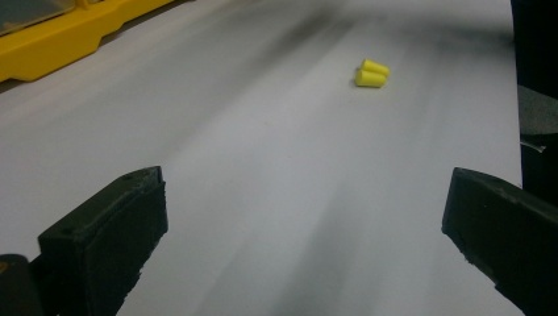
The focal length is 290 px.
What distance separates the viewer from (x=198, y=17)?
10.48 inches

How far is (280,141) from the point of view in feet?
0.603

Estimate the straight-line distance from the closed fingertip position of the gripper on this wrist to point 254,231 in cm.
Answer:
4.9

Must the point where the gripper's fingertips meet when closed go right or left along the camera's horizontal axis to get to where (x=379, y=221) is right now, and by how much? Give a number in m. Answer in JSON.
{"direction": "right", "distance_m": 0.046}

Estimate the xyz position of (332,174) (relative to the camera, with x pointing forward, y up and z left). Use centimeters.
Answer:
(17.3, -1.0, -3.3)

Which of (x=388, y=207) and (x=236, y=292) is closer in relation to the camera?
(x=236, y=292)

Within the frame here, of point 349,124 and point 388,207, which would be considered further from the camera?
point 349,124

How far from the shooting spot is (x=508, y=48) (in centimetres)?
32.1

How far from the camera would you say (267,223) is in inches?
5.80

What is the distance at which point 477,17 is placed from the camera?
0.365 metres

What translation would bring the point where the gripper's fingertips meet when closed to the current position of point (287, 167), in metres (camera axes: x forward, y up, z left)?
(0.059, 0.000, 0.005)

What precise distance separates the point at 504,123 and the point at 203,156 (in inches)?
9.45

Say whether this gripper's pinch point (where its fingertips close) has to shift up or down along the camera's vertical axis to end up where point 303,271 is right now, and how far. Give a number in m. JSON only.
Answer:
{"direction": "down", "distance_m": 0.047}

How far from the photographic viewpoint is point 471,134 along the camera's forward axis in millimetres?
216

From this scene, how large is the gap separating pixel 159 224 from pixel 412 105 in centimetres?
21.3

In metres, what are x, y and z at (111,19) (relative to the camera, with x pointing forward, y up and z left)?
(0.213, 0.105, 0.126)

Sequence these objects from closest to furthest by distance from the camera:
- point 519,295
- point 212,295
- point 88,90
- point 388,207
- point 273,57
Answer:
1. point 519,295
2. point 212,295
3. point 388,207
4. point 88,90
5. point 273,57

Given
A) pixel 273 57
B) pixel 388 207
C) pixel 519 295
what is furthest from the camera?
pixel 273 57

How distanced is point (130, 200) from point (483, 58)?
0.359 meters

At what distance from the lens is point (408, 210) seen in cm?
16.5

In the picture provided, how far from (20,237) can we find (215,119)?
0.374 feet

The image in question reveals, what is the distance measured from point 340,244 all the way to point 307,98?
114mm

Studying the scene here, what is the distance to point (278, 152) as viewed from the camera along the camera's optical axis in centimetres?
17.8

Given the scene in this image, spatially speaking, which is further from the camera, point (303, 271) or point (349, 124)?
point (349, 124)

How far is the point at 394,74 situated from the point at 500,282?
0.714ft

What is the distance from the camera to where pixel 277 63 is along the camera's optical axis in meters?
0.238

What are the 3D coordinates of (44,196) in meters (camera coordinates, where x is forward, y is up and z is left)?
(0.139, -0.019, 0.115)
